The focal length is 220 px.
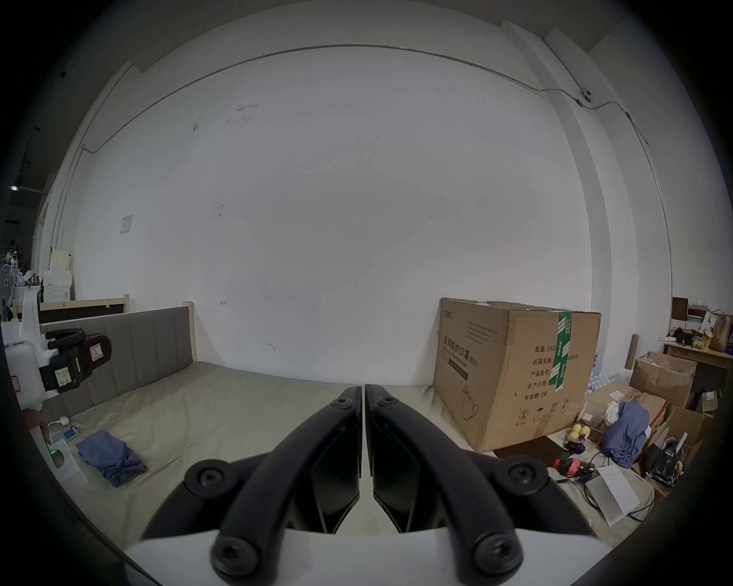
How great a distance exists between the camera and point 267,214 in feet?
3.610

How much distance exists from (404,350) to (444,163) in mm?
1130

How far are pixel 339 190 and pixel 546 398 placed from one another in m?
1.343

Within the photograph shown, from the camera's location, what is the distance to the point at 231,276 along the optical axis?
1.107 meters

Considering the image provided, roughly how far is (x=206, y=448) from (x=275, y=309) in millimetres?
789

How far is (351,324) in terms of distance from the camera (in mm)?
1128

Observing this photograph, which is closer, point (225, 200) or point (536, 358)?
point (536, 358)

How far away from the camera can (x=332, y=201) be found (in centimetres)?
110.7

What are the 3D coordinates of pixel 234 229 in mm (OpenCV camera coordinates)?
(-782, -383, 1098)

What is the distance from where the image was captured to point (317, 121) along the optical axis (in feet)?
3.564

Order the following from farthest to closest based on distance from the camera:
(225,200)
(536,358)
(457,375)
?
(225,200), (457,375), (536,358)

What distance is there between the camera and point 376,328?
3.713ft

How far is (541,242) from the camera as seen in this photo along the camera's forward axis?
112.8 centimetres

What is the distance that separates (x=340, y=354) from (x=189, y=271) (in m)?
1.113

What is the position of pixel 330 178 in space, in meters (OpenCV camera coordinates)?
(-0.204, -0.650, 1.102)

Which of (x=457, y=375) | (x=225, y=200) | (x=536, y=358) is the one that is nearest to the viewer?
(x=536, y=358)

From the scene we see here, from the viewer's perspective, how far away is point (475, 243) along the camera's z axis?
1124mm

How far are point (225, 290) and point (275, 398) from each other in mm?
692

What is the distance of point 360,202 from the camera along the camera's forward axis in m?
1.110

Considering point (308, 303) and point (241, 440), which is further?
point (308, 303)

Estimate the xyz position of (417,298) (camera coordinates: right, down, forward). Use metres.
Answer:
(0.270, 0.023, 1.130)

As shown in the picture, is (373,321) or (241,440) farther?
(373,321)

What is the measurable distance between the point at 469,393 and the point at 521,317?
361 mm
